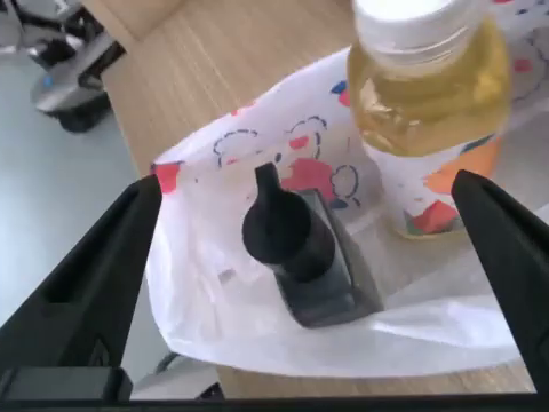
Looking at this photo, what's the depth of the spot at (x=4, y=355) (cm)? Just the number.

6.5

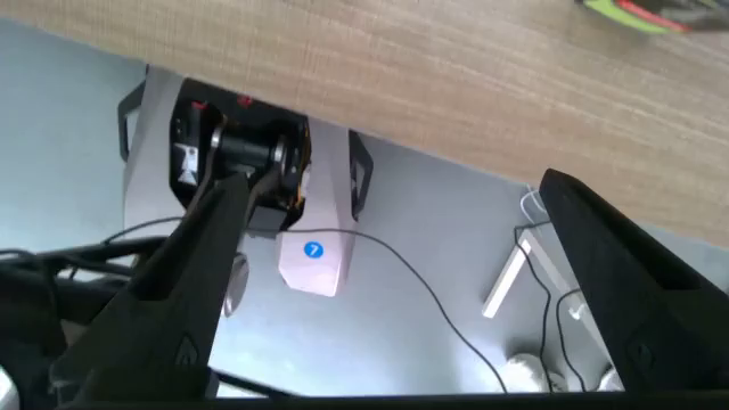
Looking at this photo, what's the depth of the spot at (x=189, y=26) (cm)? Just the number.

24.8

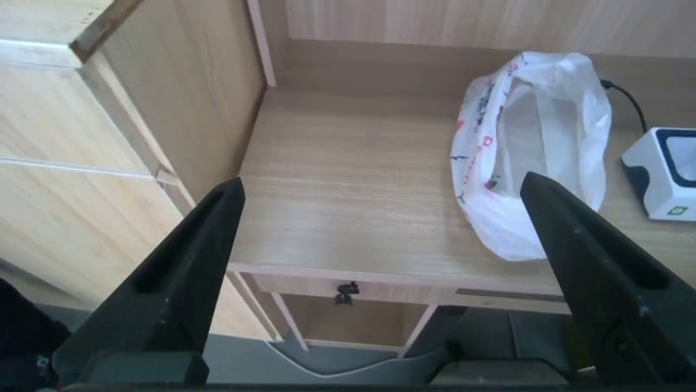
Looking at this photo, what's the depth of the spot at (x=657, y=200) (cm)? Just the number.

44.6

